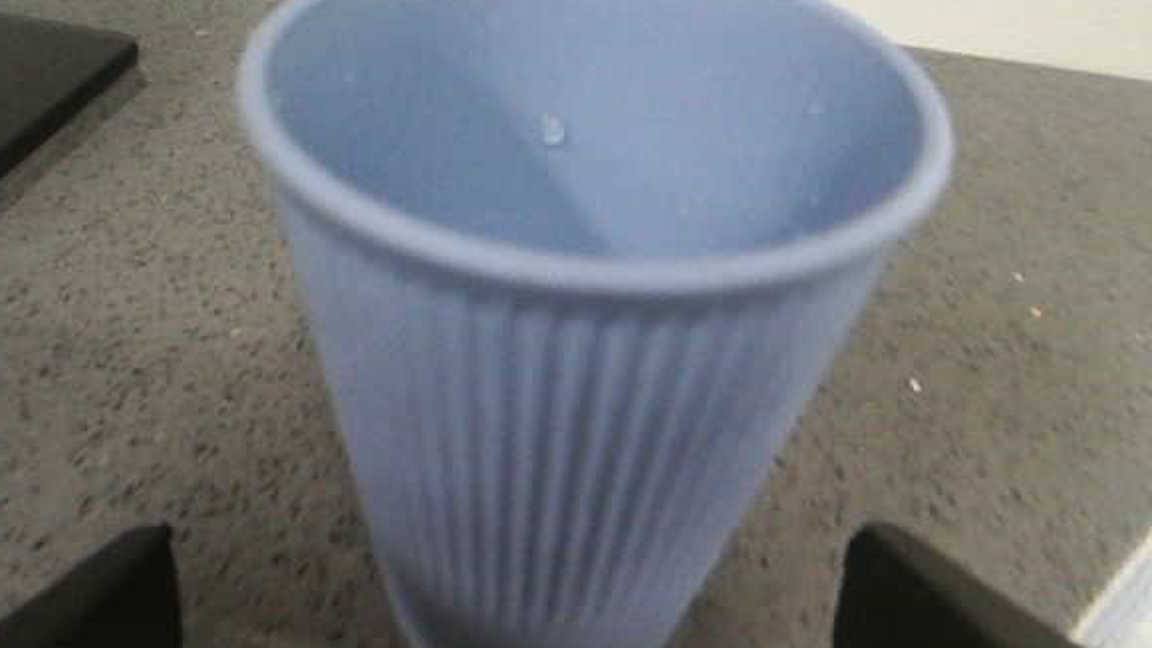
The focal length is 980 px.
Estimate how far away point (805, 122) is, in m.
0.135
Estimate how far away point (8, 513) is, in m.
0.192
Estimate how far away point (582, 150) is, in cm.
16.3
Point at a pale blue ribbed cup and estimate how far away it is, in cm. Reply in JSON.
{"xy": [602, 187], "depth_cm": 16.5}
